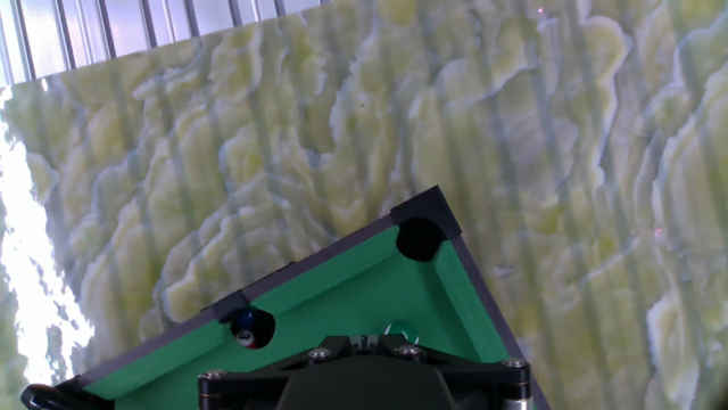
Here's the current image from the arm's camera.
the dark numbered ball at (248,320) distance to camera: 42.0cm.
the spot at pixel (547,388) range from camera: 43.4cm.
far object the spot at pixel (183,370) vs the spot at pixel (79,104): The spot at pixel (79,104).
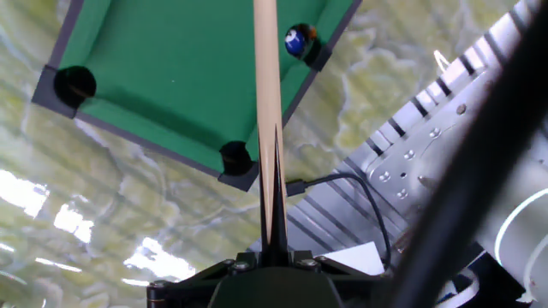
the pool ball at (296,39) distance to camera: 40.8cm.
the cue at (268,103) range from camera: 16.9cm.
